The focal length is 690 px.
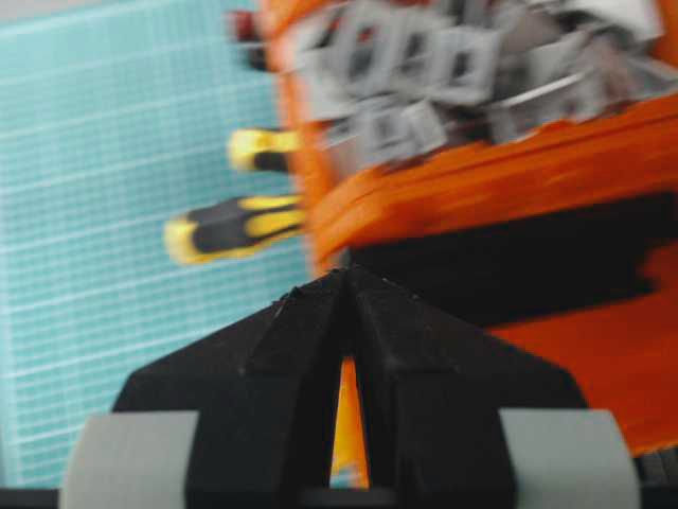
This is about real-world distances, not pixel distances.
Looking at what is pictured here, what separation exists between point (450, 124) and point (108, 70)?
40.5 cm

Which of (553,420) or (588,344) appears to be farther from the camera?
(588,344)

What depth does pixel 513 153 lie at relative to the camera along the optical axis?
0.781ft

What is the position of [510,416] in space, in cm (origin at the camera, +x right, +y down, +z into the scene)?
(1.9, 1.6, 7.5)

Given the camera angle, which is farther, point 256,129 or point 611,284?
point 256,129

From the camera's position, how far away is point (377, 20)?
0.276 metres

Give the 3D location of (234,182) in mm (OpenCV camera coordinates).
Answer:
(-80, -65, 549)

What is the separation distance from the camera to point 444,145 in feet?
0.848

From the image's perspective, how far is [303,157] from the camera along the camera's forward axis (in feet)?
0.951

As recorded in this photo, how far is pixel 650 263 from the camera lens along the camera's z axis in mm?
283

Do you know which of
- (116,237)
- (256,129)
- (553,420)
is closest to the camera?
(553,420)

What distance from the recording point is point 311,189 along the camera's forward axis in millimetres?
284

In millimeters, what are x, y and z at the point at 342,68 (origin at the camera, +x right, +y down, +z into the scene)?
(3, -80, 281)

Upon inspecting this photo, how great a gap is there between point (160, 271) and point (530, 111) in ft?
1.128

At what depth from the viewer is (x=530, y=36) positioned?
0.278 m

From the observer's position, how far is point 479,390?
0.265ft

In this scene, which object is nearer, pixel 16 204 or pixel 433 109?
pixel 433 109

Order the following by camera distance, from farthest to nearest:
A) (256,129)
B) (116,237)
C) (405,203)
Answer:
(116,237) → (256,129) → (405,203)

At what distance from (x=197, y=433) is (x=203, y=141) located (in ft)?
1.652

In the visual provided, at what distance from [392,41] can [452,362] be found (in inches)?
8.48

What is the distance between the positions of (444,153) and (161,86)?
38.8cm

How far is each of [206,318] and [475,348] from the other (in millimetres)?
447

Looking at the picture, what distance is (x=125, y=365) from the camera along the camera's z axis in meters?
0.517
